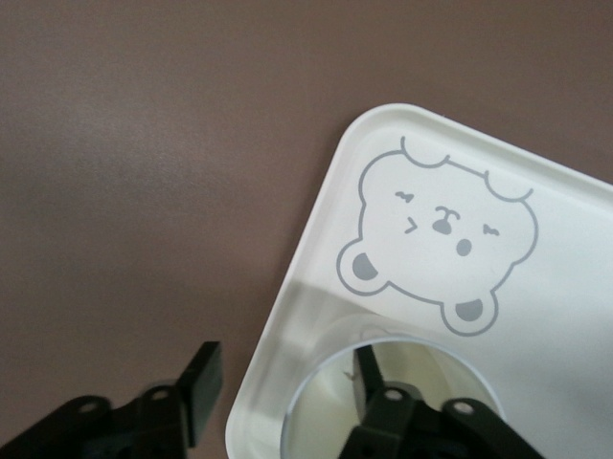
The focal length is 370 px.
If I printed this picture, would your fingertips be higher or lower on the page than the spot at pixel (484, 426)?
higher

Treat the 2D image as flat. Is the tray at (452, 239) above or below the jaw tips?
above

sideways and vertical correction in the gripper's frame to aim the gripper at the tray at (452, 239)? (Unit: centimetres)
9 cm to the right; 6 cm up

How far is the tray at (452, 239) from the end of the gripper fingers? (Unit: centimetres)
11 cm

